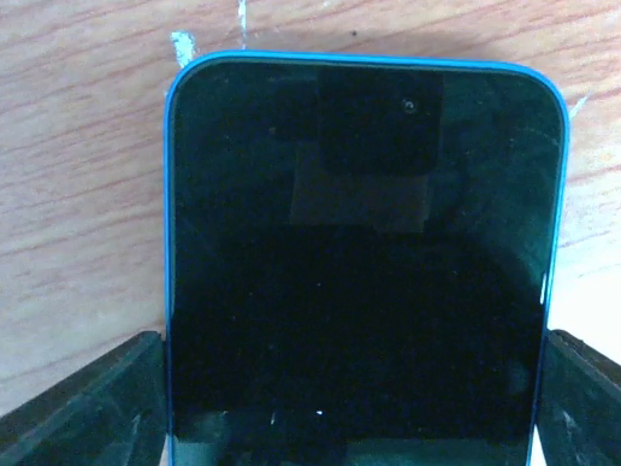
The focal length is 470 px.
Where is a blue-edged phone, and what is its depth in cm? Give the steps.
Location: (364, 205)
Edges: (167, 263), (553, 263)
Size in pixels = 553 - 167 = 386 px
Physical size: about 7.0 cm
Distance = focal length * physical size / size in pixels = 470 * 7.0 / 386 = 8.5 cm
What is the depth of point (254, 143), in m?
0.082
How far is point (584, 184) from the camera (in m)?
0.094
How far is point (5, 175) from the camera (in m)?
0.091
